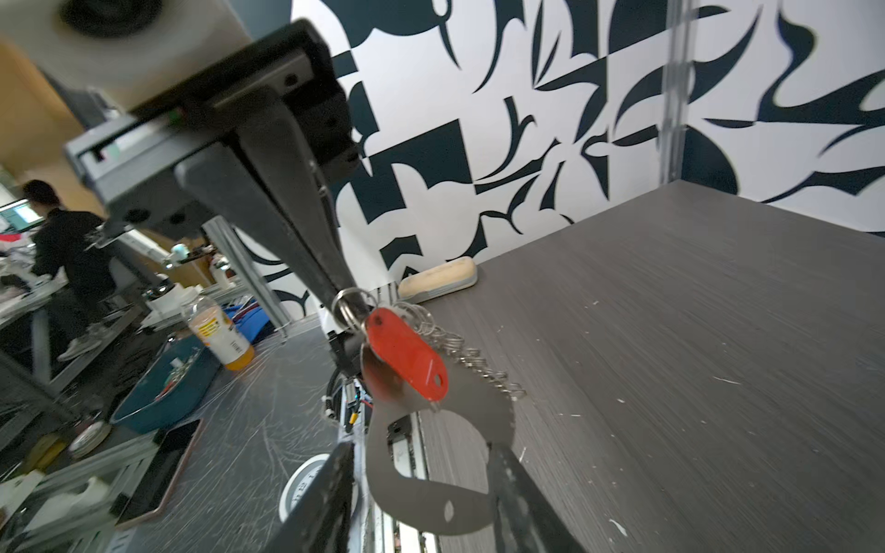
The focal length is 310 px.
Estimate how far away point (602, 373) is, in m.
0.42
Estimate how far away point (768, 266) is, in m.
0.47
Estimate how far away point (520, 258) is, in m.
0.70
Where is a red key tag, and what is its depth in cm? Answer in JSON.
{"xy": [398, 344], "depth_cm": 13.0}
